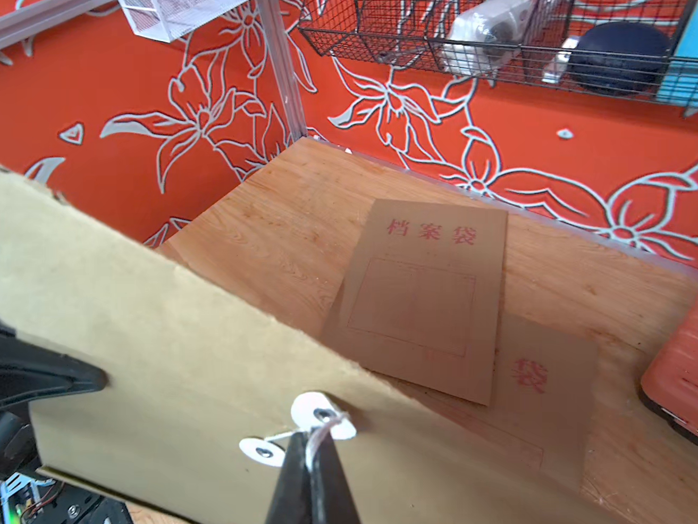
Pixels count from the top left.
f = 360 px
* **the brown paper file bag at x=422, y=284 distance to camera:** 57 centimeters
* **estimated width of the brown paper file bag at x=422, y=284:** 23 centimeters
